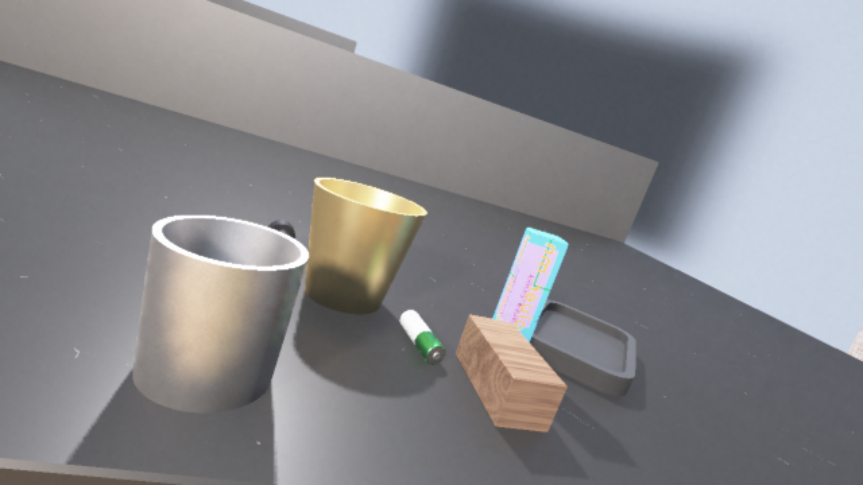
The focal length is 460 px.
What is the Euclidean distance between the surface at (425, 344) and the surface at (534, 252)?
9.9 cm
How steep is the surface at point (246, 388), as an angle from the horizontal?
88 deg
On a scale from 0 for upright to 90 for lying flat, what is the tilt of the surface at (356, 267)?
9 deg
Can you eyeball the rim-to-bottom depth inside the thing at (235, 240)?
6.6 cm
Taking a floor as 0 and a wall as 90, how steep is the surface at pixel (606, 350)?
0 deg
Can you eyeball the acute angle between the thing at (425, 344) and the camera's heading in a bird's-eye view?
29 deg
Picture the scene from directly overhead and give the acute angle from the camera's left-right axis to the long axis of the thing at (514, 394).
75 deg
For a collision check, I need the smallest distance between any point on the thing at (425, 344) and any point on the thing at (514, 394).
1.5 cm
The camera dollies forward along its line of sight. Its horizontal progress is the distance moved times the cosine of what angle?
13 deg
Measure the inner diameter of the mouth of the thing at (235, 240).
5.8 cm
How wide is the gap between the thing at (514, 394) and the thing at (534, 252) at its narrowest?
0.5 cm
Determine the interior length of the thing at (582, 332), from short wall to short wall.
12.1 cm
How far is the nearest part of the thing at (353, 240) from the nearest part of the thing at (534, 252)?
7.3 cm
